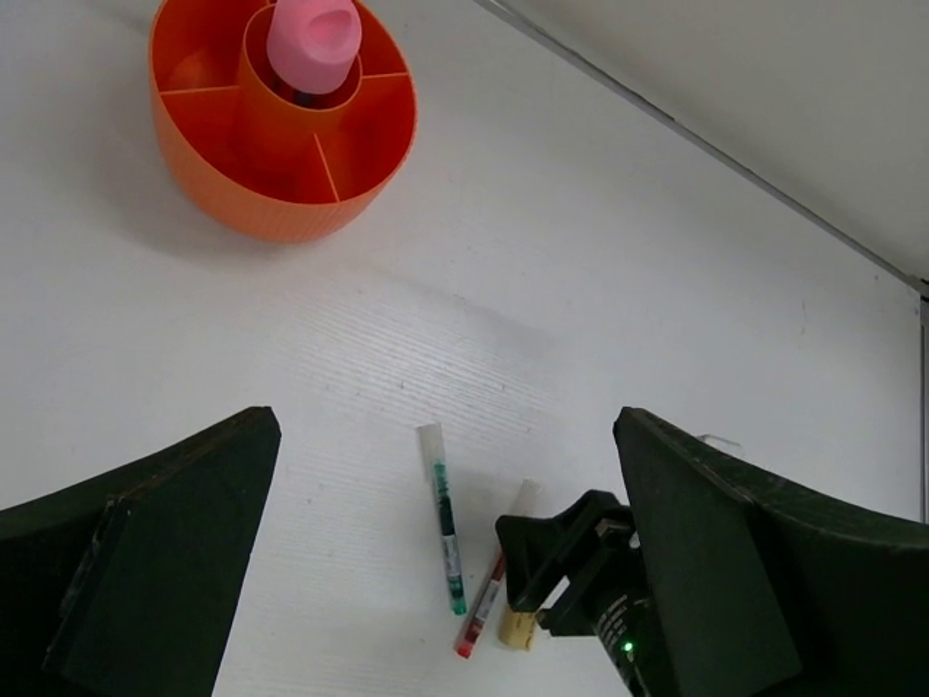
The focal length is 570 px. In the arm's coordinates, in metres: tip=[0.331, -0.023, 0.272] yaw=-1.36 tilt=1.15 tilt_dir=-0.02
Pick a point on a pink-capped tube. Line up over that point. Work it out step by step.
Pink-capped tube: pixel (314, 37)
Spot straight below the gripper: (280, 452)
Offset right in the picture ≈ -0.021 m (measured parallel to the ground, though from here the point appears right of the landing spot)
Offset up in the picture ≈ 0.187 m
Picture right, in the arm's axes = (cos(yaw), sin(yaw)) = (cos(-1.36), sin(-1.36)) = (0.209, -0.978)
Picture up, in the arm's axes = (-sin(yaw), cos(yaw)) = (0.978, 0.209)
Move = offset right × picture right + offset up × picture up = -0.021 × (0.209, -0.978) + 0.187 × (0.978, 0.209) = (0.178, 0.060) m
Goal = tip + move = (0.331, -0.023) + (0.178, 0.060) = (0.509, 0.037) m
Length of the move = √(0.178² + 0.060²) = 0.188 m
Lined up before moving (within 0.02 m)? 0.188 ≥ 0.02, so no
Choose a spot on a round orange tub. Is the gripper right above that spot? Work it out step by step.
Round orange tub: pixel (283, 131)
Spot straight below the gripper: (280, 452)
Offset right in the picture ≈ -0.025 m
Offset up in the picture ≈ 0.172 m
Picture right, in the arm's axes = (cos(yaw), sin(yaw)) = (cos(-1.36), sin(-1.36)) = (0.209, -0.978)
Picture up, in the arm's axes = (-sin(yaw), cos(yaw)) = (0.978, 0.209)
Move = offset right × picture right + offset up × picture up = -0.025 × (0.209, -0.978) + 0.172 × (0.978, 0.209) = (0.163, 0.060) m
Goal = tip + move = (0.331, -0.023) + (0.163, 0.060) = (0.494, 0.037) m
Length of the move = √(0.163² + 0.060²) = 0.174 m
Lined up (within 0.02 m)? 0.174 ≥ 0.02, so no
